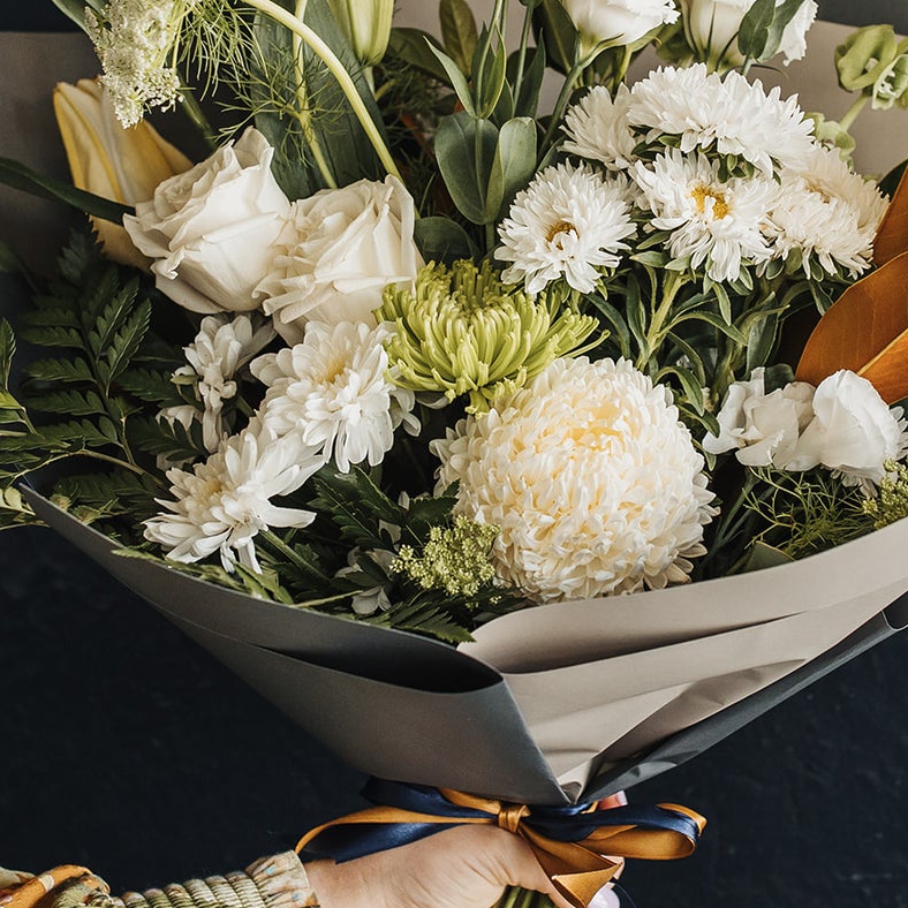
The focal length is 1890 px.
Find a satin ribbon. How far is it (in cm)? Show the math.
Pixel: (545, 830)
Edges: (309, 833), (695, 842)
Size in the image = sqrt((695 - 309)^2 + (842 - 833)^2) = 386 px
Physical size: about 14.0 cm
Distance = focal length * physical size / size in the image = 1890 * 14.0 / 386 = 68.5 cm
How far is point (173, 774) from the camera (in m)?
0.879
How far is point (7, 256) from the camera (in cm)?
67.2
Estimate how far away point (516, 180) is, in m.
0.610
